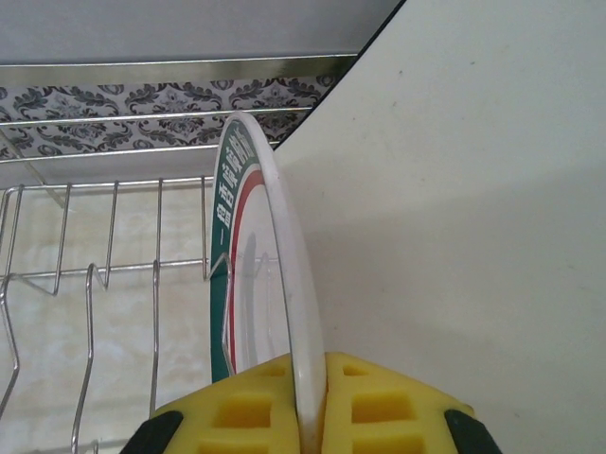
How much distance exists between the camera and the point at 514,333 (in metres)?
0.101

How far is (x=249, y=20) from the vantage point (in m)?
0.171

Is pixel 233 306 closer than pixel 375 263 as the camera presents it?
No

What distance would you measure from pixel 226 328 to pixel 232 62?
0.140 m

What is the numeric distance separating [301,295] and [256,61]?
0.520 ft

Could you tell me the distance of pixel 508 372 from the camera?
10.2 cm

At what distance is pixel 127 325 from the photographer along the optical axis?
0.812 ft

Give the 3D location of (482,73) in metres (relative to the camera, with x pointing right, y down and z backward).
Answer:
(0.052, -0.046, -0.108)

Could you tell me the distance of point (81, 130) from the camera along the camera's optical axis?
226mm

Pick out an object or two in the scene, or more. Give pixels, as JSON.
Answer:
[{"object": "round plate", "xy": [270, 236]}]

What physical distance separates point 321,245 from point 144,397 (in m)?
0.155

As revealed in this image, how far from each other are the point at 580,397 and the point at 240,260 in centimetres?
13.3

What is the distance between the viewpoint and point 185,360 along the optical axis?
24.3 cm

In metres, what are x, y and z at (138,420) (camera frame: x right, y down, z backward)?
(-0.102, 0.118, -0.229)

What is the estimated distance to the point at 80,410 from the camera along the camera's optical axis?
0.228m

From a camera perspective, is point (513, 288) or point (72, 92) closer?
point (513, 288)

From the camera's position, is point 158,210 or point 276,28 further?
point 158,210

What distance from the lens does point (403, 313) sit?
0.448ft
